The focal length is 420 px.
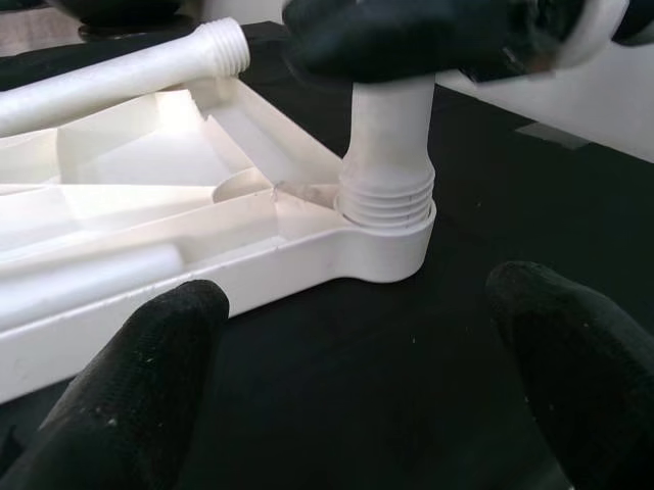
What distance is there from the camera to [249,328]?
0.22m

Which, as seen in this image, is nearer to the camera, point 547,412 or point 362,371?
point 547,412

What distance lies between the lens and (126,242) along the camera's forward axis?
0.20 m

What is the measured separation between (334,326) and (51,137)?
0.880ft

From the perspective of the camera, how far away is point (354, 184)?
21.1 centimetres

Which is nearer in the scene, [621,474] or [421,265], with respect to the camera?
[621,474]

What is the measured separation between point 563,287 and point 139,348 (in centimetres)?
7.7

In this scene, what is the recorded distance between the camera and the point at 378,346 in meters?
0.21

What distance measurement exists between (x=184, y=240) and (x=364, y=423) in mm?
128

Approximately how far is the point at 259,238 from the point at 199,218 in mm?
35

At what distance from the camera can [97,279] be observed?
0.650 ft

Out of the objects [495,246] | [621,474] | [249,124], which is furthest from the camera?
[249,124]

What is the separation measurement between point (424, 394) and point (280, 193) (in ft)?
0.41

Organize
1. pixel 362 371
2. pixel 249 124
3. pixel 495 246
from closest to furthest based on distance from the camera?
pixel 362 371, pixel 495 246, pixel 249 124

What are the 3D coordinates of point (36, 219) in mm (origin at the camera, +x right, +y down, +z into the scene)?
(-158, -15, 218)

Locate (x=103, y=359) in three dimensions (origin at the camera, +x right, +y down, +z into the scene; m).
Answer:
(-0.036, 0.018, 0.065)

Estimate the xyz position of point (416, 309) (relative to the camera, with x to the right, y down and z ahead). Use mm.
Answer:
(48, 35, 229)

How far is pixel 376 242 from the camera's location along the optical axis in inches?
8.68

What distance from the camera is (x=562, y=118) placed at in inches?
17.01

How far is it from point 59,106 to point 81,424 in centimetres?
40.8

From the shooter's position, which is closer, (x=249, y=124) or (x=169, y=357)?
(x=169, y=357)

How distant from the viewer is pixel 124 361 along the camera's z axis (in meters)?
0.06

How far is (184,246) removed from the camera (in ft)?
0.71
